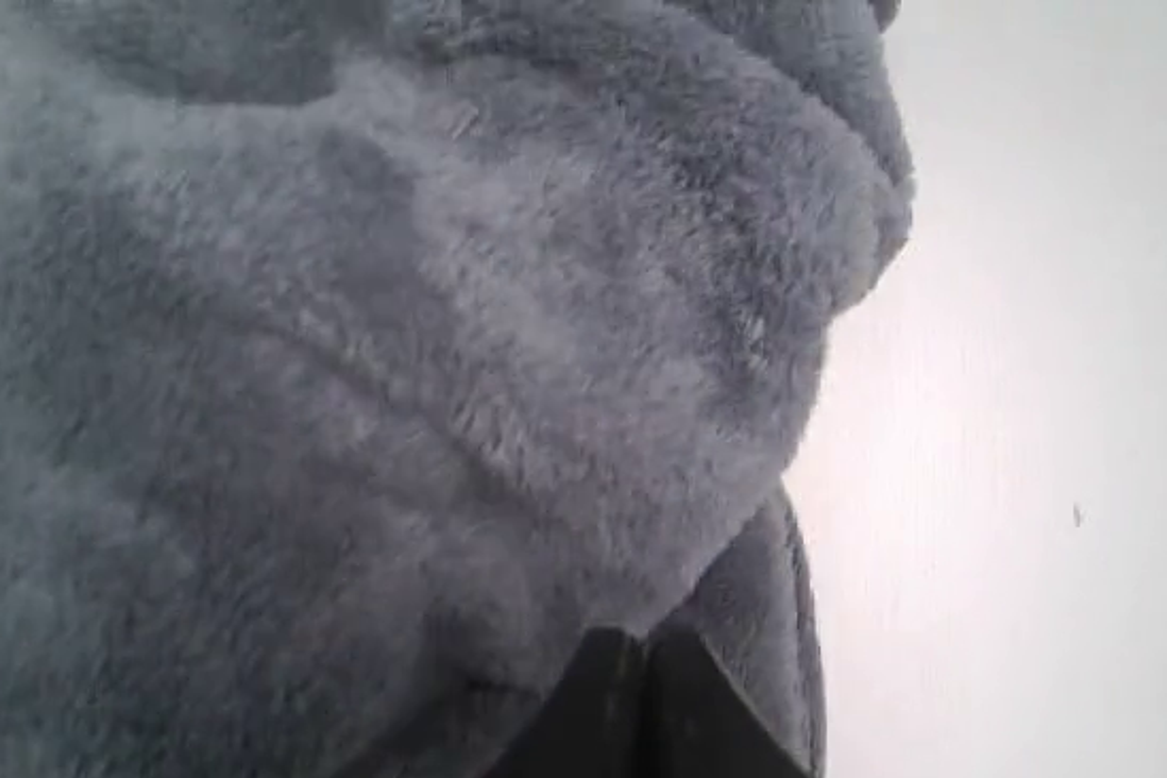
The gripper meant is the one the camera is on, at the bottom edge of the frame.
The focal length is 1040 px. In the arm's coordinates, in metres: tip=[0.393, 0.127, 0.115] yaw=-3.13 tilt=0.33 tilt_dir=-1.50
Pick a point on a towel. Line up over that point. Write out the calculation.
Towel: pixel (387, 328)
Where the gripper would land: (635, 595)
Gap right in the picture ≈ -0.039 m
Gap up in the picture ≈ 0.052 m
Picture right, in the arm's axes = (cos(yaw), sin(yaw)) = (cos(-3.13), sin(-3.13)) = (-1.000, -0.012)
Picture up, in the arm's axes = (-sin(yaw), cos(yaw)) = (0.012, -1.000)
Move = gap right * picture right + gap up * picture up = -0.039 * (-1.000, -0.012) + 0.052 * (0.012, -1.000) = (0.040, -0.052) m
Target = tip + move = (0.393, 0.127) + (0.040, -0.052) = (0.433, 0.075) m
Length of the move = sqrt(0.040^2 + (-0.052)^2) = 0.066 m
Already lined up (within 0.02 m)? 0.066 >= 0.02, so no
